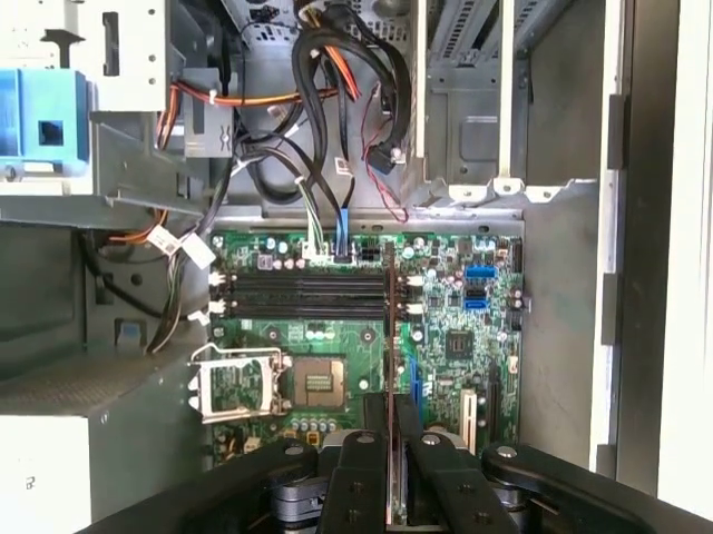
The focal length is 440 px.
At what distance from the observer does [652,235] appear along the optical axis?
18.4cm

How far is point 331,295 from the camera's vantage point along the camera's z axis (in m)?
0.341

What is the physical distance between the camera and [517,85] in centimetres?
34.8

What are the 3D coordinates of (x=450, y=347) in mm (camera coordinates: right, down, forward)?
(73, 60, 345)

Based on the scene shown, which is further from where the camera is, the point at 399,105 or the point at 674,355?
the point at 399,105

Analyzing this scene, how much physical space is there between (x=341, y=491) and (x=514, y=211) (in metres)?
0.304

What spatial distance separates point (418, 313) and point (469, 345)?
54mm

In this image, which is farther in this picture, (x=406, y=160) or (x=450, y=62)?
(x=450, y=62)

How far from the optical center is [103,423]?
222mm

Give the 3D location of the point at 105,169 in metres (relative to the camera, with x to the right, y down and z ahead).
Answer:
(-0.121, -0.049, 0.209)

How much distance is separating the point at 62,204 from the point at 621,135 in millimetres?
285

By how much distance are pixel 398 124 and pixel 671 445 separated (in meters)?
0.211

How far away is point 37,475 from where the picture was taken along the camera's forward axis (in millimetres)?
210

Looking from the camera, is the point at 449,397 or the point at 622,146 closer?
the point at 622,146

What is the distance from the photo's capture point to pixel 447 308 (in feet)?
1.129

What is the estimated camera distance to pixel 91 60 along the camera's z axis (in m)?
0.196

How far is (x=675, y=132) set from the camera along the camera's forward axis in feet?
0.593
